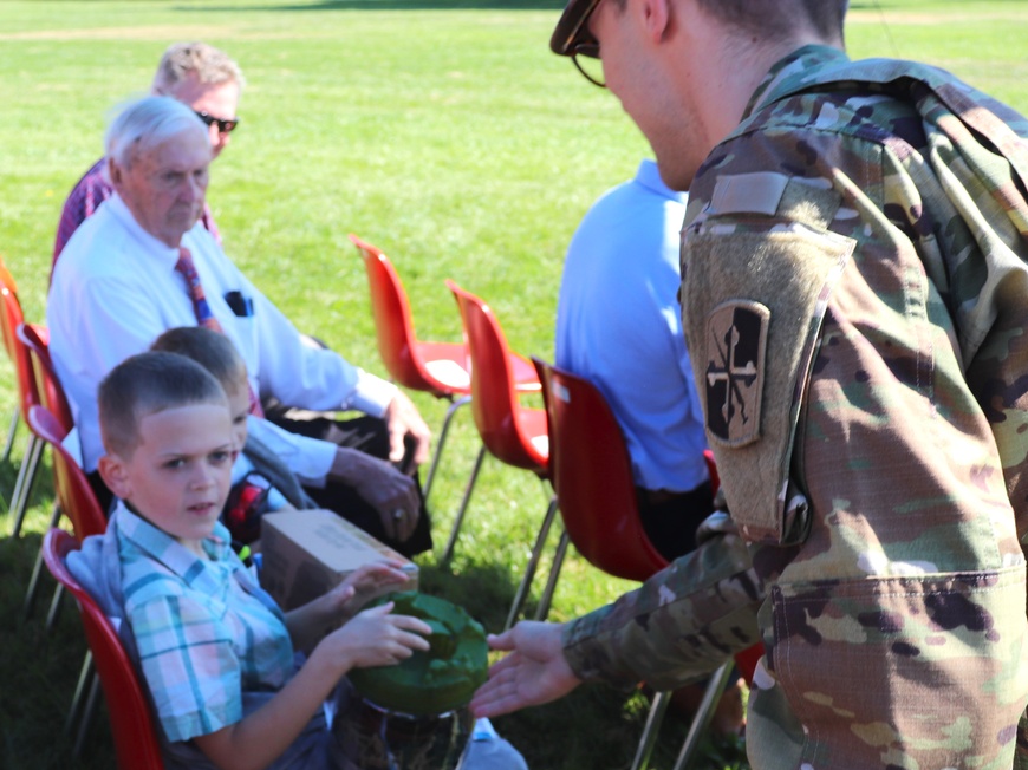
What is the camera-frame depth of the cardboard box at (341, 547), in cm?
276.4
